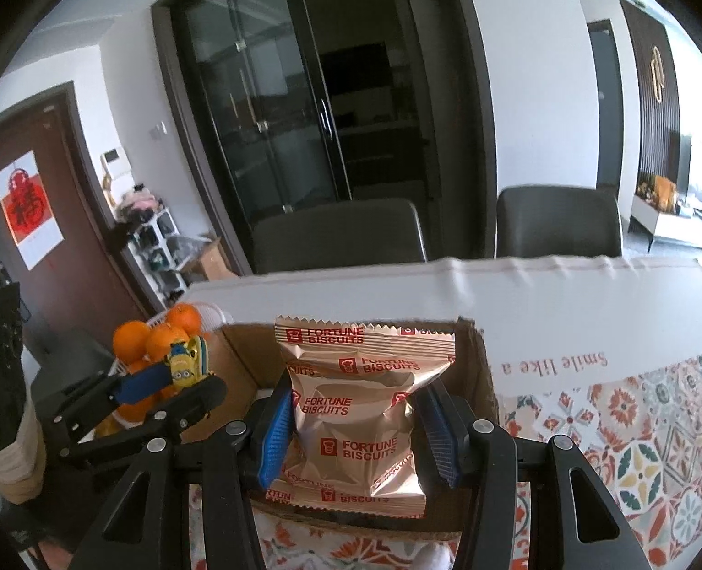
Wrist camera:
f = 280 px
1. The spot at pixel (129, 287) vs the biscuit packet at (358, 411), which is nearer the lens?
The biscuit packet at (358, 411).
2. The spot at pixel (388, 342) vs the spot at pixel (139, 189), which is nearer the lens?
The spot at pixel (388, 342).
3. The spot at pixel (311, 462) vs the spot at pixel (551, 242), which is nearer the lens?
The spot at pixel (311, 462).
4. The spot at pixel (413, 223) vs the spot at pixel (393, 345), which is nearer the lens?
The spot at pixel (393, 345).
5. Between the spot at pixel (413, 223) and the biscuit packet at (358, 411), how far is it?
Around 47.5 cm.
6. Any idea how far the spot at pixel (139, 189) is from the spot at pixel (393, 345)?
Around 205.4 cm.
